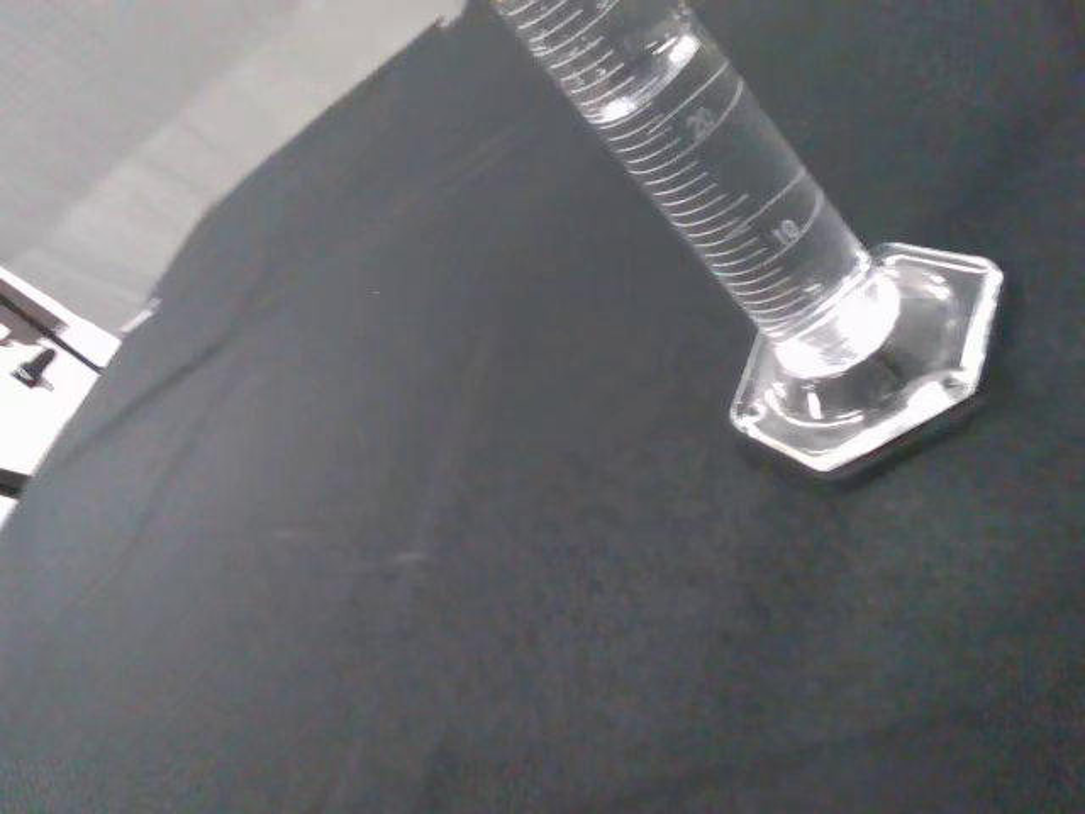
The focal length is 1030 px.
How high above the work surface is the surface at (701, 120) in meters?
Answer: It's 0.074 m up.
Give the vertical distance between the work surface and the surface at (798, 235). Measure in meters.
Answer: Its height is 0.043 m.
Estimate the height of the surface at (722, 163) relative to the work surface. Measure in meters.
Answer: Its height is 0.065 m.
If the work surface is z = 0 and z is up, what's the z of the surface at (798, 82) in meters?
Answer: It's 0.000 m up.
